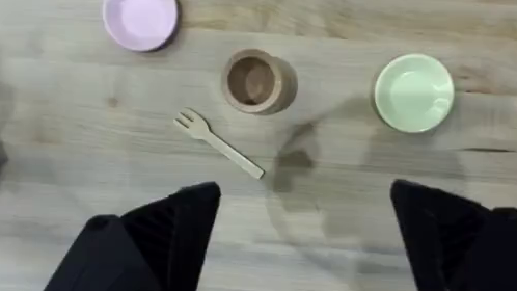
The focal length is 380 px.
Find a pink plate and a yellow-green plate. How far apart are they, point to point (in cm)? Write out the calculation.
Pink plate: pixel (139, 1), depth ≈ 40.0 cm
Yellow-green plate: pixel (414, 89), depth ≈ 39.3 cm
Difference across the image ≈ 30.3 cm
Depth difference = 40.0 - 39.3 = 0.7 cm
Total distance = √(difference across the image² + depth difference²) = √(30.3² + 0.7²) = 30.3 cm
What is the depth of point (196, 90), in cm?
41.2
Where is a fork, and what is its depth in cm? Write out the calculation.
Pixel: (190, 121)
Edges: (178, 113), (261, 176)
Size in pixels = √((261 - 178)² + (176 - 113)²) = 104 px
True size ≈ 11.4 cm
Depth = focal length · true size / size in pixels = 380 · 11.4 / 104 = 41.7 cm
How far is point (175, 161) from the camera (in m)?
0.420
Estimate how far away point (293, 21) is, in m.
0.400
